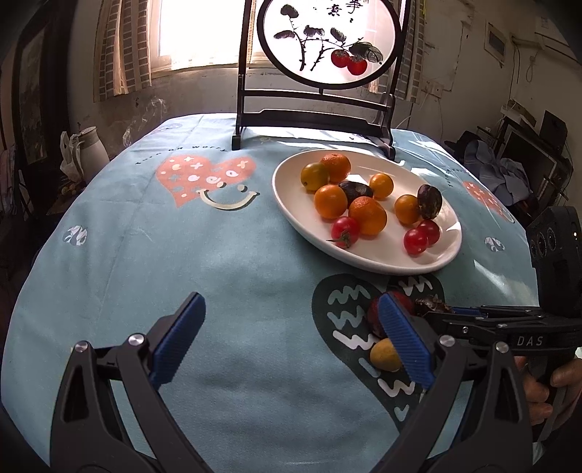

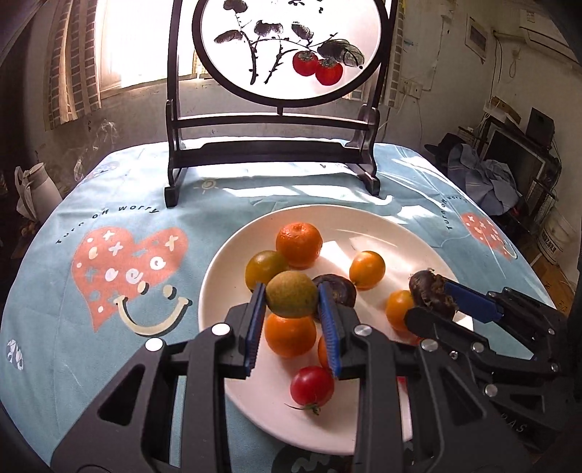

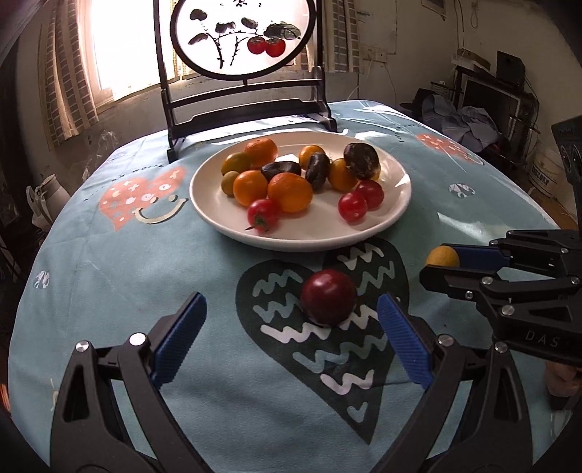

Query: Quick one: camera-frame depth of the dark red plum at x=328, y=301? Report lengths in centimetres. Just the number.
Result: 13.5
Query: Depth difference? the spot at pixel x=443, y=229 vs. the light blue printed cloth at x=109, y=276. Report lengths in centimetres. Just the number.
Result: 3.5
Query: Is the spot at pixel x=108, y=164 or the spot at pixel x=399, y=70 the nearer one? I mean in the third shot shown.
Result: spot at pixel x=108, y=164
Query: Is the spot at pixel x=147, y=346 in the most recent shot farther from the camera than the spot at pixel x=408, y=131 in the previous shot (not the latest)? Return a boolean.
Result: False
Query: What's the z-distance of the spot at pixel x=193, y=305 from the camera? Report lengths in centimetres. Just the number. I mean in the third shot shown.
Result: 9.7
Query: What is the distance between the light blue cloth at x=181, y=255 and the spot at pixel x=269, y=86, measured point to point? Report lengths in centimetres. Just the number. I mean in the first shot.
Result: 100.1
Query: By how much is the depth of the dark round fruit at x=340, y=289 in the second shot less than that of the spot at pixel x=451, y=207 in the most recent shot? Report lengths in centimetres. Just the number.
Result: 4.9
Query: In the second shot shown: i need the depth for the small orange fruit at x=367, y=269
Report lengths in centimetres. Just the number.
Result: 20.0
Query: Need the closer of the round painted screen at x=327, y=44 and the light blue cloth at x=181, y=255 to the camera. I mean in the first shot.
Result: light blue cloth
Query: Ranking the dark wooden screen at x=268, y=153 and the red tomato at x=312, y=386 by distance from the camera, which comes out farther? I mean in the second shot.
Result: dark wooden screen
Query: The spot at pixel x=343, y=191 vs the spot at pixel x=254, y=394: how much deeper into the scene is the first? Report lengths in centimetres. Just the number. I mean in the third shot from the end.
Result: 12.6
